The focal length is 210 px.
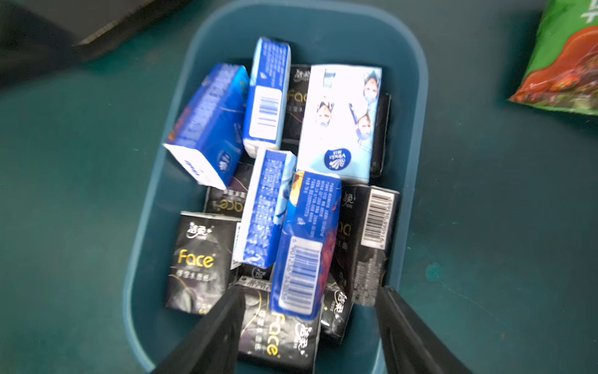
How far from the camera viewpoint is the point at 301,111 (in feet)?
0.588

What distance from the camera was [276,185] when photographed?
142 mm

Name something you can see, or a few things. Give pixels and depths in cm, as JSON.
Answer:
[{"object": "storage box", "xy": [418, 129], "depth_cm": 12.8}, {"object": "pocket tissues", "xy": [339, 120], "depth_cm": 14.7}]

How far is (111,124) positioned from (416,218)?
0.321 m

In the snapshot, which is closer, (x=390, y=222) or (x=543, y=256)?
(x=390, y=222)

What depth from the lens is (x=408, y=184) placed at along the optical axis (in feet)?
0.409

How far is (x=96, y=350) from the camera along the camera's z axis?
0.666ft

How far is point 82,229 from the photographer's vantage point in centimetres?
22.0

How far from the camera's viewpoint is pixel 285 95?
164 mm

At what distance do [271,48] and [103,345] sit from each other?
0.293 m

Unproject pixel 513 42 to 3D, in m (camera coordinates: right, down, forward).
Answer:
(0.200, -0.126, 0.191)

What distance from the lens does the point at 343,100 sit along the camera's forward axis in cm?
14.9

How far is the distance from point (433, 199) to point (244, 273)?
0.540ft

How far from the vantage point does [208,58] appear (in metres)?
0.159

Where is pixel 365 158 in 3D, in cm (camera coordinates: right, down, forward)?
(4.5, -1.8, 14.1)

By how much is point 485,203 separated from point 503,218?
17mm

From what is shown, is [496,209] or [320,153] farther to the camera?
[496,209]

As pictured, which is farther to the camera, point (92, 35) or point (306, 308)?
point (92, 35)
